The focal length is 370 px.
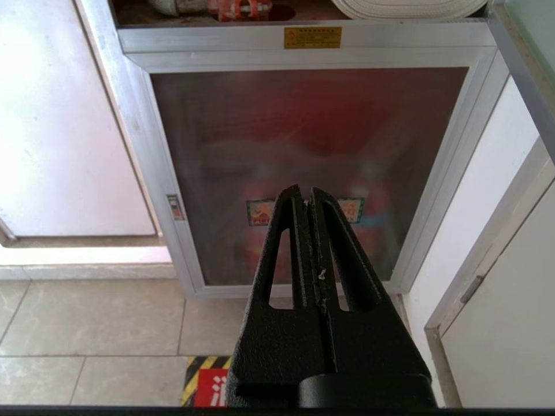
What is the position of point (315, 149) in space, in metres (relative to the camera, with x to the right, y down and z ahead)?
(0.078, -0.120, 0.767)

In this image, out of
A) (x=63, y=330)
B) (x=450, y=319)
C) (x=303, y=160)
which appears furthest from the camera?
(x=63, y=330)

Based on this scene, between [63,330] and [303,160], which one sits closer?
[303,160]

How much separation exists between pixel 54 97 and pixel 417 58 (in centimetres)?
82.6

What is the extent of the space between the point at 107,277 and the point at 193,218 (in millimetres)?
673

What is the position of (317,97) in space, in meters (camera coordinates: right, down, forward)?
(0.073, -0.201, 0.684)

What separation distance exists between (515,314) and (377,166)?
388 millimetres

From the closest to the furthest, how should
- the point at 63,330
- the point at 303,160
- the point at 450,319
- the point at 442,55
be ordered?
1. the point at 442,55
2. the point at 303,160
3. the point at 450,319
4. the point at 63,330

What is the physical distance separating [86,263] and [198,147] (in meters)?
0.84

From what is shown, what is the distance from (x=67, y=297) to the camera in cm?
133.1

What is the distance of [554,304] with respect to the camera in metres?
0.61

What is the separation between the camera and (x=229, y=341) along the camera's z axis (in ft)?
4.02

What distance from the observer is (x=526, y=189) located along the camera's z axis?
66.3 centimetres

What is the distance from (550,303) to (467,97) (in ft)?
1.26

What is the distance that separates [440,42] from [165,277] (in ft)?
3.80

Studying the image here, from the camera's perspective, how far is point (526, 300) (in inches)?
26.71

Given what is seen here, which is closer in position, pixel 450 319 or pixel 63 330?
pixel 450 319

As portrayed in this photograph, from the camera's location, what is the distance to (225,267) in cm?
105.2

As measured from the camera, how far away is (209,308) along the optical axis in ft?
4.26

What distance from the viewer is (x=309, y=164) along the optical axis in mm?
794

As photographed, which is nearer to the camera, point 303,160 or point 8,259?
point 303,160

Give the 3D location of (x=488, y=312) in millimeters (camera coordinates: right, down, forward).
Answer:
(451, 224, 797)

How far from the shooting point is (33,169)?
3.484 feet
